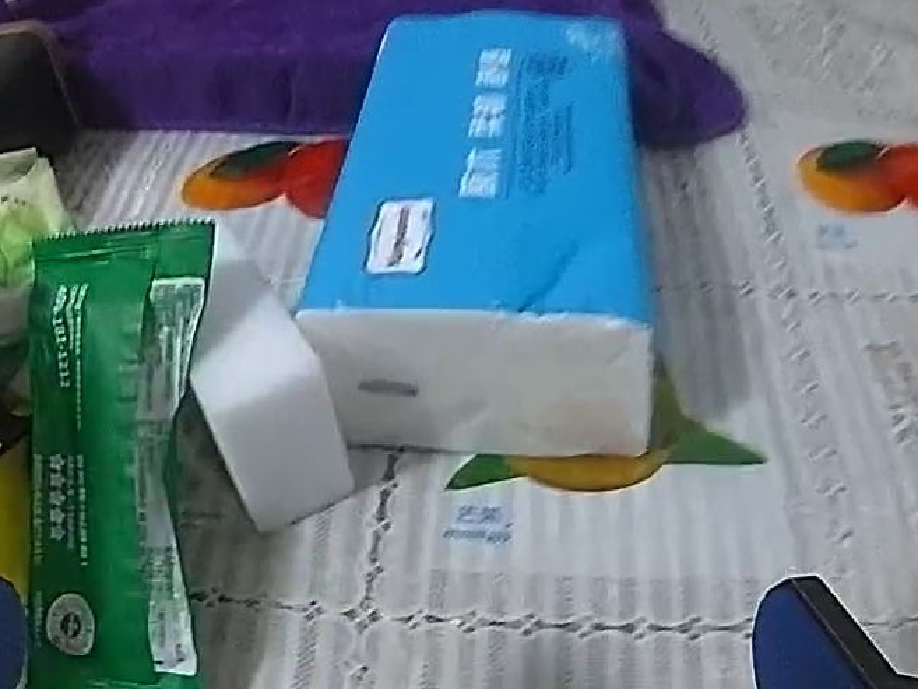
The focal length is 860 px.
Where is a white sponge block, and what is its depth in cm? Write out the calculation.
Pixel: (259, 380)
Endpoints: (197, 399), (311, 349)
Apparent size = √((311 − 197)² + (399 − 349)²) = 124 px
Actual size ≈ 3.0 cm
Distance from the camera = focal length × actual size / apparent size = 860 × 3.0 / 124 = 20.8 cm
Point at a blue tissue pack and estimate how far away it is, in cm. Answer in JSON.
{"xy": [477, 298], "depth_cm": 20.4}
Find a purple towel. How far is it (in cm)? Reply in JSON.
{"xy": [243, 14], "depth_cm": 44.9}
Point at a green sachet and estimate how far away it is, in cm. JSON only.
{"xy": [111, 298], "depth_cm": 21.1}
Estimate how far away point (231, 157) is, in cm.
36.0
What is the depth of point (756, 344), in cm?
25.5
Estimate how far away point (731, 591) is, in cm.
19.9
